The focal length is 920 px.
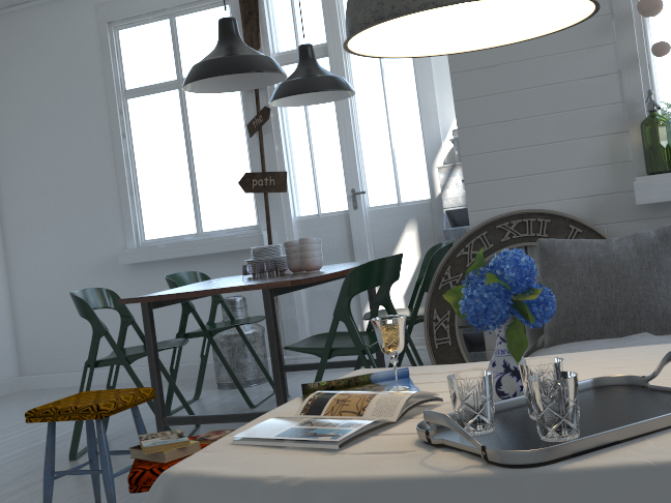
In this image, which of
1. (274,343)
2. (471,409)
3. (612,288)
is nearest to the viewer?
(471,409)

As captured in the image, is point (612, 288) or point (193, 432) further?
point (193, 432)

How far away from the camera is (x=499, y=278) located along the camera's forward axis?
2.08 meters

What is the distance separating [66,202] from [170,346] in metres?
3.59

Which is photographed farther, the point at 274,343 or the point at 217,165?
the point at 217,165

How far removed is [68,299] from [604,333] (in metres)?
6.08

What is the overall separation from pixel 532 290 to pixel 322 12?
5.99 metres

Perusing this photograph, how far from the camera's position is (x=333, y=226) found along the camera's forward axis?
774cm

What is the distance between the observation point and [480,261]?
84.0 inches

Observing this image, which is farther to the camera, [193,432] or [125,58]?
[125,58]

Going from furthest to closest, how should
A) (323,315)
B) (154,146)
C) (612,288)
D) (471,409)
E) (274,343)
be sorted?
(154,146) → (323,315) → (274,343) → (612,288) → (471,409)

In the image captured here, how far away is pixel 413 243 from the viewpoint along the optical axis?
24.6 feet

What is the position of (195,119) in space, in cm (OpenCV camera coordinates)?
(-125, -118, 820)

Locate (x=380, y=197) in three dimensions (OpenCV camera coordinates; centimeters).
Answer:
(37, -45, 759)

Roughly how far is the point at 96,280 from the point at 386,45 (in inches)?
266

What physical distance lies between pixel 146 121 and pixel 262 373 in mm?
2620

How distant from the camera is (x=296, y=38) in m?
7.75

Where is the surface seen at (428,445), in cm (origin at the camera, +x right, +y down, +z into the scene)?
(19, 39, 185)

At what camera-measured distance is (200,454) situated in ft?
6.56

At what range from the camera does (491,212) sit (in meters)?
4.81

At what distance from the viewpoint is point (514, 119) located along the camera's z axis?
186 inches

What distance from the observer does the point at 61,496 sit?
4.72 m

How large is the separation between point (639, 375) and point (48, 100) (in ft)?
24.8
